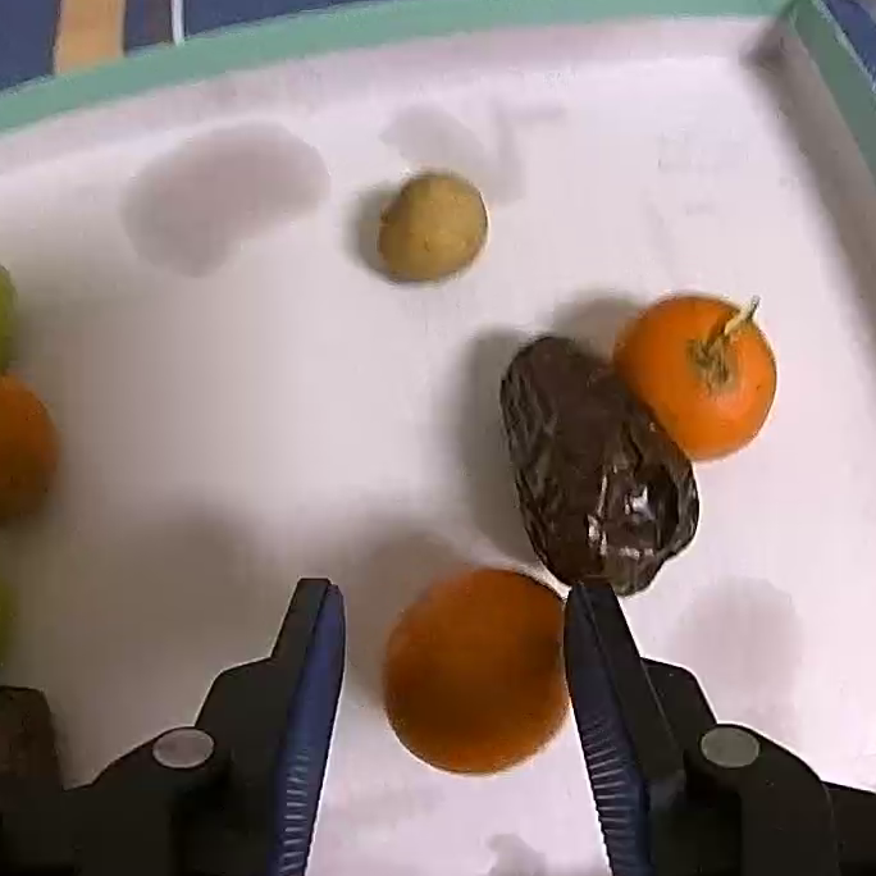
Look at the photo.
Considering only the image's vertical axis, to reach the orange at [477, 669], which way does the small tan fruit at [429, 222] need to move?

down

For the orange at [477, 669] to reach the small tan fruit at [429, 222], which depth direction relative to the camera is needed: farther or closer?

farther

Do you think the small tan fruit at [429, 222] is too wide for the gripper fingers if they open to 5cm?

no

